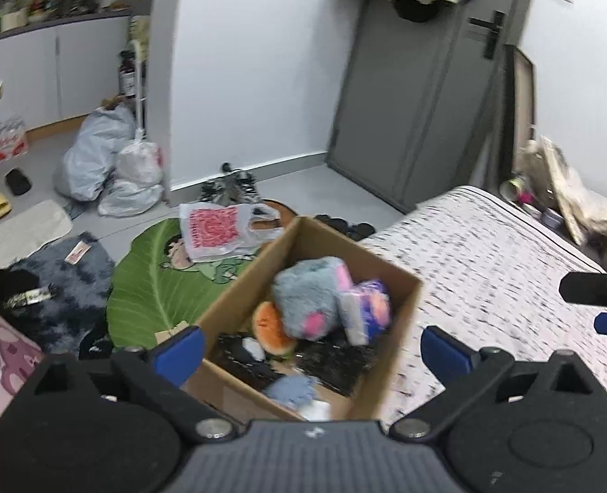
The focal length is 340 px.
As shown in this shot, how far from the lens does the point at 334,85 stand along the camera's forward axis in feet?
5.176

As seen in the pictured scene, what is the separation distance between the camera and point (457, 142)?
4.271 ft

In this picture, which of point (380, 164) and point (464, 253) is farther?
point (380, 164)

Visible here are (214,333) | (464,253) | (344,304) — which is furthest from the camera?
(464,253)

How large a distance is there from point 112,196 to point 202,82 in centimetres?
55.1

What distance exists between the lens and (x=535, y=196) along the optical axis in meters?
0.894

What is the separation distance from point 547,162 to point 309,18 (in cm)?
109.5

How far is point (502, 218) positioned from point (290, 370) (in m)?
0.639

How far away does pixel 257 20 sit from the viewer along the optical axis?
3.540 ft

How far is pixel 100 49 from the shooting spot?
160.5cm

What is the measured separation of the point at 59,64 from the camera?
1469 millimetres

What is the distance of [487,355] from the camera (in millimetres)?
90

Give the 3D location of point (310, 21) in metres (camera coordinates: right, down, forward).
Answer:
(0.022, -0.966, 1.232)

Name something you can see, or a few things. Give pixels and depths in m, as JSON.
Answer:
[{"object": "blue tissue pack", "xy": [366, 311], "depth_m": 0.317}, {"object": "red-printed plastic bag", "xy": [218, 236], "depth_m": 1.120}, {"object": "grey door", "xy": [414, 95], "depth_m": 1.362}, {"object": "small blue cloth", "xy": [293, 389], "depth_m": 0.272}, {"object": "green leaf mat", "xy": [150, 282], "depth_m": 0.981}, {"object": "orange burger plush", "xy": [271, 329], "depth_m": 0.335}]

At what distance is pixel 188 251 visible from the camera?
1.071 metres

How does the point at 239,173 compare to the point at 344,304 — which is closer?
the point at 344,304

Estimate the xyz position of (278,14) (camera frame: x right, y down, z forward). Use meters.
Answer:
(-0.105, -0.917, 1.119)

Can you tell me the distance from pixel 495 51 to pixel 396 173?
0.765 m
